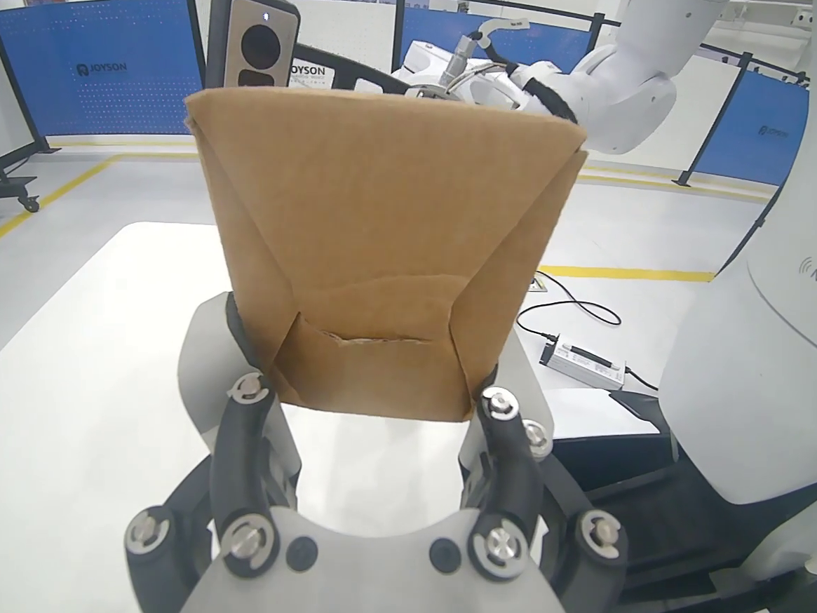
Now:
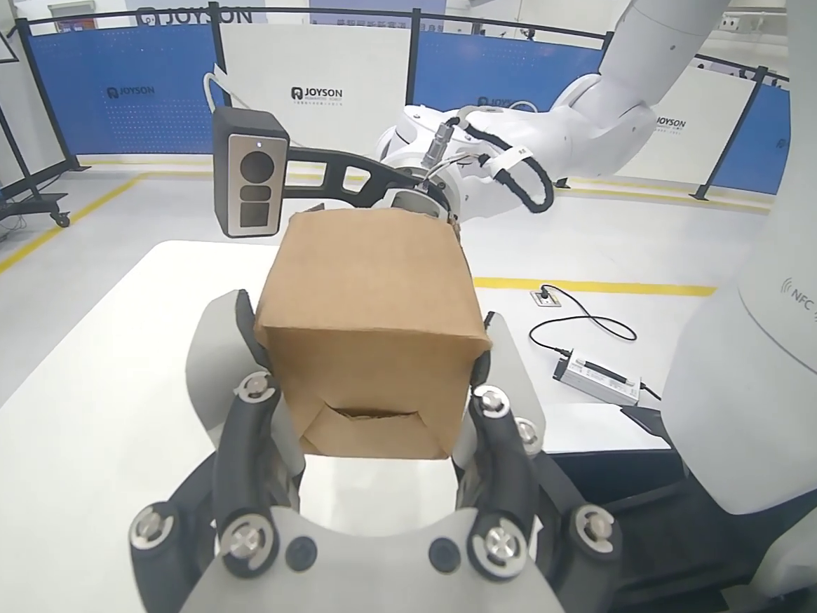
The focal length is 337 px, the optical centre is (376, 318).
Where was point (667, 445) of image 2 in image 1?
[656, 430]
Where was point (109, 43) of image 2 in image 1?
[79, 18]
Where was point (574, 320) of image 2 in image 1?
[559, 305]
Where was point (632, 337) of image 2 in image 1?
[616, 322]
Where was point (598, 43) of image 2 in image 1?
[586, 24]
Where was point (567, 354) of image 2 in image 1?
[554, 339]
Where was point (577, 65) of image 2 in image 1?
[565, 46]
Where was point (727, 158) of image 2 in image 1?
[710, 144]
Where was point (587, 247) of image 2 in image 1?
[572, 232]
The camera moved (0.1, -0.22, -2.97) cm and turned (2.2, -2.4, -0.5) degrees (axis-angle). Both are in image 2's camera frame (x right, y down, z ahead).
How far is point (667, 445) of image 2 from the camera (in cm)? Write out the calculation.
In image 1: (656, 430)
Lens distortion: too large to triangulate
Estimated depth ≈ 64.2 cm
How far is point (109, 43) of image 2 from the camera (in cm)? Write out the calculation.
In image 1: (79, 18)
Lens distortion: too large to triangulate
Estimated depth ≈ 230.7 cm
